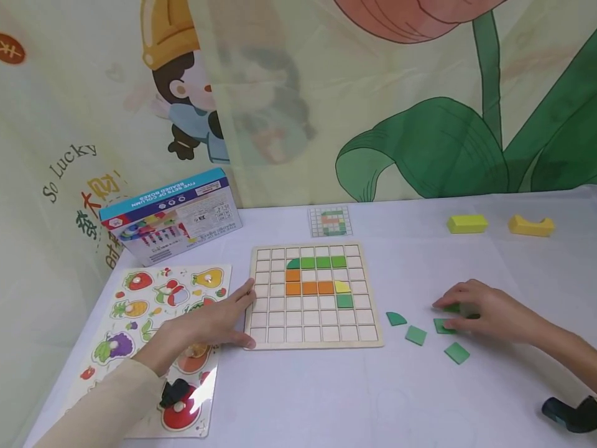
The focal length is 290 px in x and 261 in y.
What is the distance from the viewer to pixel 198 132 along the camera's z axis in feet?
1.75

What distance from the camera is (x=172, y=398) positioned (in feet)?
1.23

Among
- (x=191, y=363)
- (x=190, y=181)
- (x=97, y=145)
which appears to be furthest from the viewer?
(x=97, y=145)

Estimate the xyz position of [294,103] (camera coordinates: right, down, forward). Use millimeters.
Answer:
(-7, -221, 487)

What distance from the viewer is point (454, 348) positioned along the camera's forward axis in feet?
1.48

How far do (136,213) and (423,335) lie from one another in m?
0.51

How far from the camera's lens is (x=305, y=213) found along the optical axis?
665 mm

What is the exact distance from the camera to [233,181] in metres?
0.62

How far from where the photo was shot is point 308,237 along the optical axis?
62.1 centimetres

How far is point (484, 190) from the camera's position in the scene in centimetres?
66.3

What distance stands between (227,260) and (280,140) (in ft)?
0.92

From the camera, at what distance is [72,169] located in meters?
0.58

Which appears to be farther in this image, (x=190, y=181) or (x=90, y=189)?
(x=90, y=189)

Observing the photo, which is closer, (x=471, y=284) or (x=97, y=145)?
(x=471, y=284)

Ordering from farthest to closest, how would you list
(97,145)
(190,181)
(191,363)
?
(97,145) → (190,181) → (191,363)

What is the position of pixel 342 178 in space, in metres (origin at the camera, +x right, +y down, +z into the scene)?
(0.092, -0.107, 0.621)

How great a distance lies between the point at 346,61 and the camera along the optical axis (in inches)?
17.29

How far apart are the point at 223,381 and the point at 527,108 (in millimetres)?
689

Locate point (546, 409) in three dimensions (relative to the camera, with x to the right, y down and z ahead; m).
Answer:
(0.299, 0.250, 0.372)

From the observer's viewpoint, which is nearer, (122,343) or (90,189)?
(122,343)

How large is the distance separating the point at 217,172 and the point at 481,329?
0.49 m

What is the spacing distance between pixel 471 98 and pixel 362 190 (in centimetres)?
25.6

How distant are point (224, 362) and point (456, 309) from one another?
384mm
